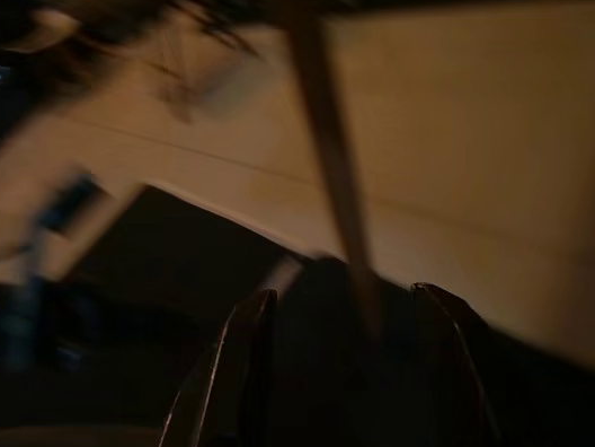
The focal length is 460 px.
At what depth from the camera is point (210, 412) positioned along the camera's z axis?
0.230 ft

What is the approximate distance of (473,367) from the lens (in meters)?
0.076

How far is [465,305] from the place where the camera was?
0.093 meters

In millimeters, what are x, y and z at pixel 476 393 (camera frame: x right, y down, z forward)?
(29, 28, 73)

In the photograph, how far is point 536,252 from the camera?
2.739ft

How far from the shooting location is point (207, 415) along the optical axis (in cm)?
6.9

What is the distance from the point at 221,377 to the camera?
0.254 feet

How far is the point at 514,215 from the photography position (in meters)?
0.863

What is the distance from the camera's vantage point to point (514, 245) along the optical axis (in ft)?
2.752

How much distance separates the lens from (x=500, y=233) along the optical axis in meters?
0.854

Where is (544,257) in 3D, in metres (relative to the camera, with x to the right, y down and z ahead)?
(0.461, 0.064, 0.832)
